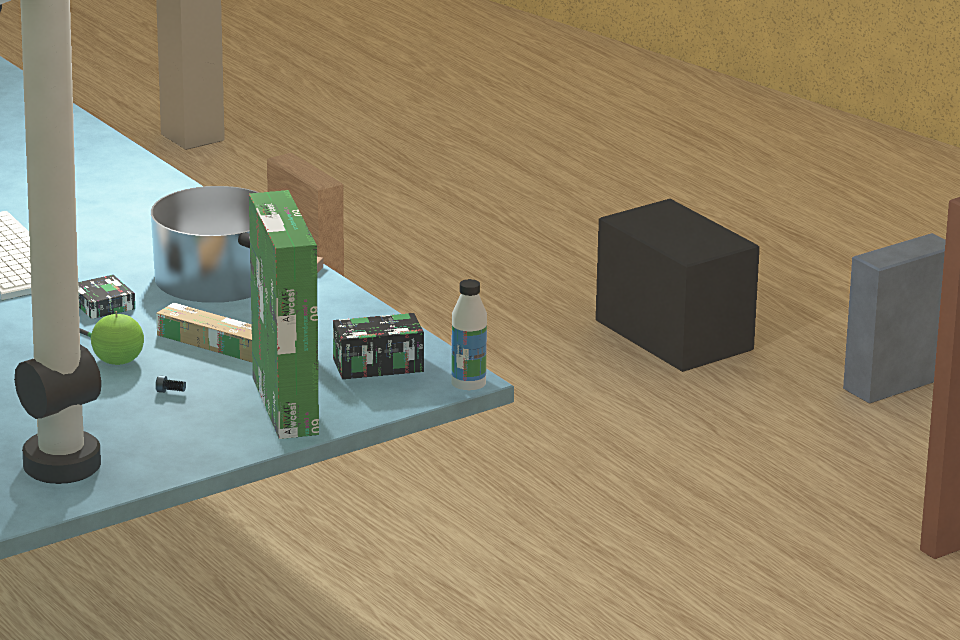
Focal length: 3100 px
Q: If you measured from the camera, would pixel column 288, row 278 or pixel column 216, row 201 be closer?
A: pixel column 288, row 278
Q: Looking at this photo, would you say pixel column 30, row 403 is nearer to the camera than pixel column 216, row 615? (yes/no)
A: yes
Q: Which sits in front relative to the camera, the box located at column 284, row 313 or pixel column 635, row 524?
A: the box located at column 284, row 313
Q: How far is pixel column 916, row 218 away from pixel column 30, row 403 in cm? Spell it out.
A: three hundred thirty-three centimetres
